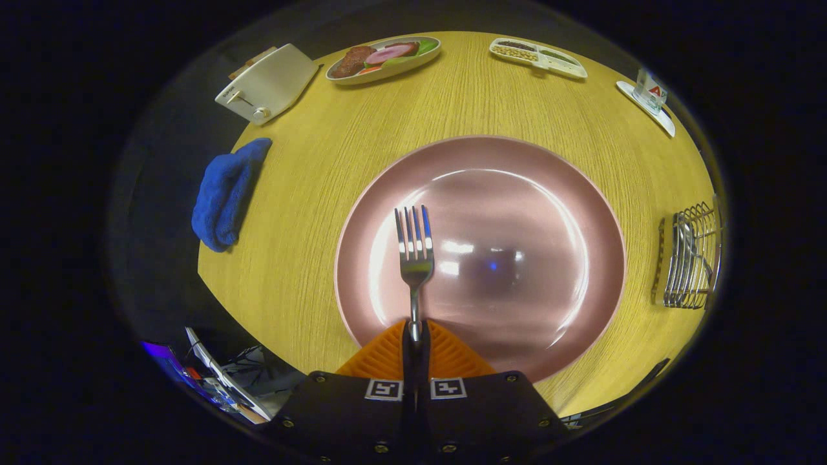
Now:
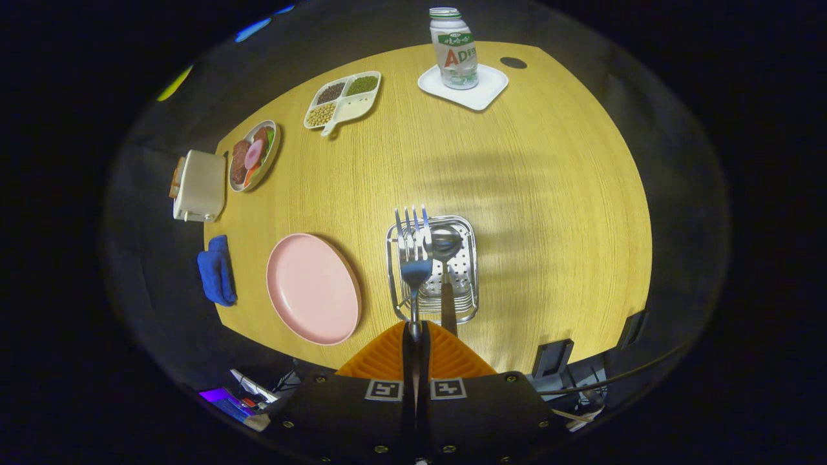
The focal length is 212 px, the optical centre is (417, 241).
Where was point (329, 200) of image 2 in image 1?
[550, 131]
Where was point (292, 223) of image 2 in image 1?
[456, 134]
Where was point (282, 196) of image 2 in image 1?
[436, 96]
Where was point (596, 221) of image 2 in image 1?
out of view
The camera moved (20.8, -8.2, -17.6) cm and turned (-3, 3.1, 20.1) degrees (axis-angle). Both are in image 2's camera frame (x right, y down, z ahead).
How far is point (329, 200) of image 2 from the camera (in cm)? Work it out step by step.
Same point in image 1: (550, 131)
Lens distortion: too large to triangulate
Depth by eye ≈ 31.5 cm
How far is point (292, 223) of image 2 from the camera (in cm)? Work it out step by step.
Same point in image 1: (456, 134)
Lens distortion: too large to triangulate
Depth by eye ≈ 33.0 cm
